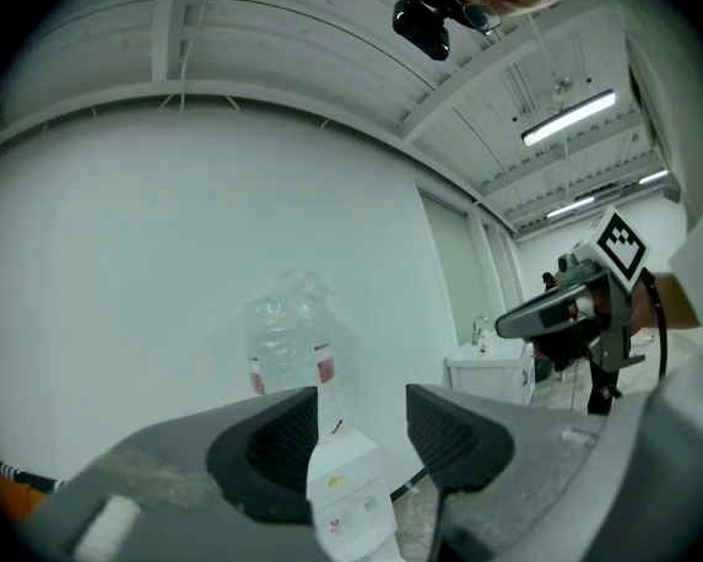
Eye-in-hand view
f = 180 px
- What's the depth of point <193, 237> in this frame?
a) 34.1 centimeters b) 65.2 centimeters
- b
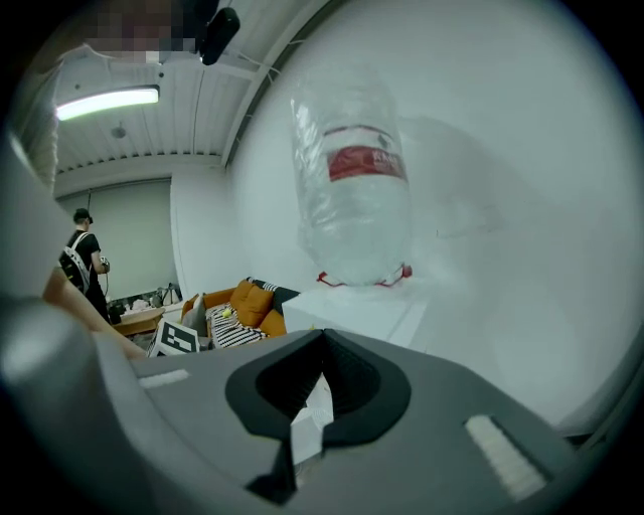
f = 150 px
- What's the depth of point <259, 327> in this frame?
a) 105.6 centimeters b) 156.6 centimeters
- a
